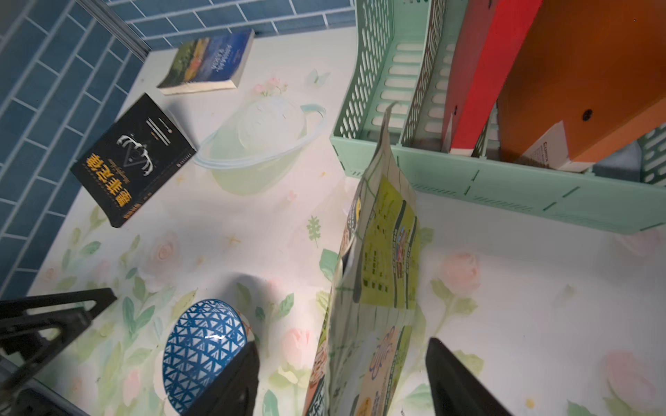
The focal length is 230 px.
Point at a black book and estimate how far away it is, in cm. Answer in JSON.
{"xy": [142, 149], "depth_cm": 47.3}
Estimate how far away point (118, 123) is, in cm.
47.6
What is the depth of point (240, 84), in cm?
50.8
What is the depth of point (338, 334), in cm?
10.4
